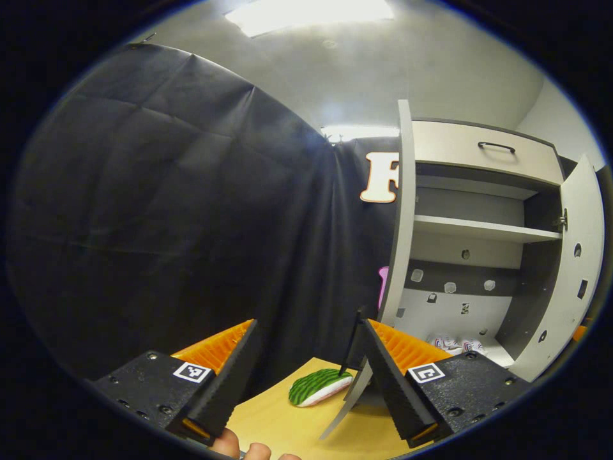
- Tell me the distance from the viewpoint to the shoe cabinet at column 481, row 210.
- The shoe cabinet at column 481, row 210 sits about 521 mm away.
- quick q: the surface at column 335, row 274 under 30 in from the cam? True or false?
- false
